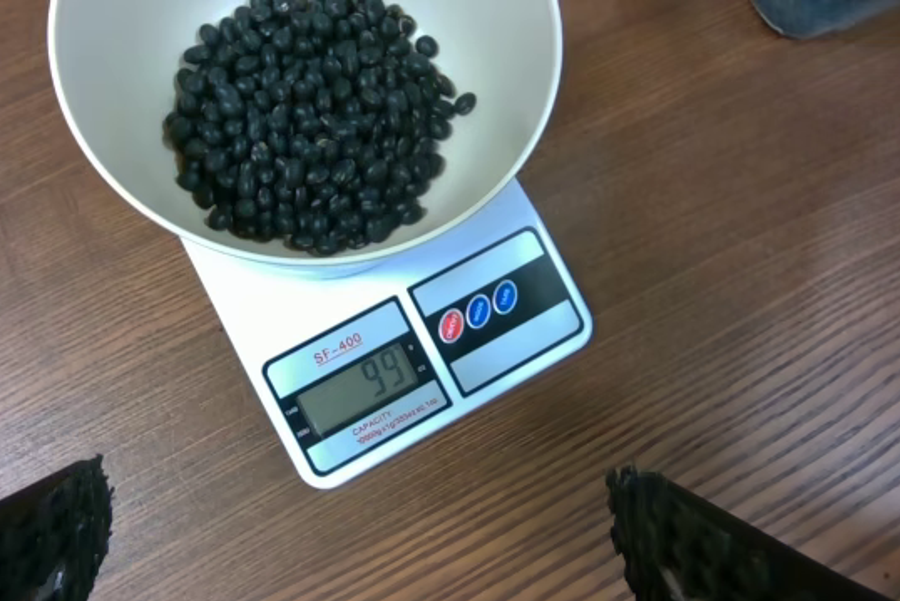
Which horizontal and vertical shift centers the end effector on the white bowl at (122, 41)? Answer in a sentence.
Move 9.6cm left and 7.1cm up to align with the white bowl at (122, 41).
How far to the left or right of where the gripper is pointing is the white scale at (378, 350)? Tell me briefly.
Roughly 0.2cm right.
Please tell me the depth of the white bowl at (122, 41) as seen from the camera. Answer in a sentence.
That's 20.6cm.
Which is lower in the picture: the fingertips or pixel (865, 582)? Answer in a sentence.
In the picture, pixel (865, 582) appears lower than the fingertips.
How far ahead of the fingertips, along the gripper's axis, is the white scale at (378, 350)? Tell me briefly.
13.8cm more.
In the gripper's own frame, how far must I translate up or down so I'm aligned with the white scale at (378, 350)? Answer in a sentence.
In the gripper's frame, the vertical correction needed to align with the white scale at (378, 350) is 5.4cm down.
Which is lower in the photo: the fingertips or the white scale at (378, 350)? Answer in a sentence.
In the photo, the fingertips appear lower than the white scale at (378, 350).
